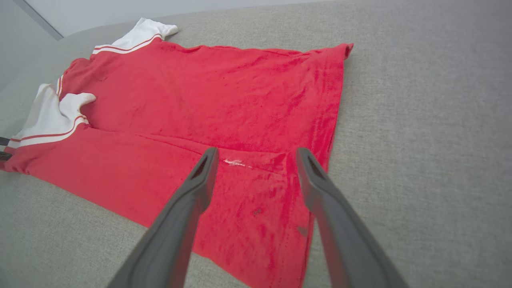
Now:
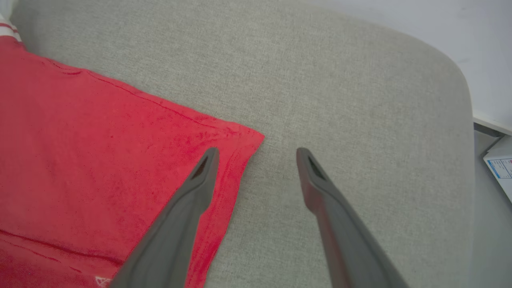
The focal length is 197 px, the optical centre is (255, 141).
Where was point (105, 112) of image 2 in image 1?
[215, 64]
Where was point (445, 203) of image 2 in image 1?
out of view
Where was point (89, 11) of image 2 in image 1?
[197, 17]
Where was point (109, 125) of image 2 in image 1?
[219, 71]
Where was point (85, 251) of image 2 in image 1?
hidden
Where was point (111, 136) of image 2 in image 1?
[222, 78]
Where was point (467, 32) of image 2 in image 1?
out of view
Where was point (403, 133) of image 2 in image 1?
out of view
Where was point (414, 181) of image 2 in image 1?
out of view
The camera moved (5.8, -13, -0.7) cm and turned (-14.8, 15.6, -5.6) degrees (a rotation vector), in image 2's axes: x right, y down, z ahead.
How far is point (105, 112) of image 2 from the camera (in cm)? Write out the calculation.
Same point in image 1: (215, 64)
Lens distortion: small
With the camera's turn undone = (215, 64) rotated by (14.8, -15.6, 5.6) degrees = (155, -24)
Parallax in y = -24 - 112 = -136 px
Pixels from centre = -24 - 141 = -165 px
Depth = (focal length * move down - pixels from centre * move ahead) / parallax = (197 * (-13) - (-165) * (-0.7)) / (-136) = (-2561 - 115.5) / (-136) = -2676.5 / (-136) = 19.7 cm
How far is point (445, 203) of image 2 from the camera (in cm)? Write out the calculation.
Same point in image 1: out of view, so can't triangulate
Depth by eye ~ 21.6 cm
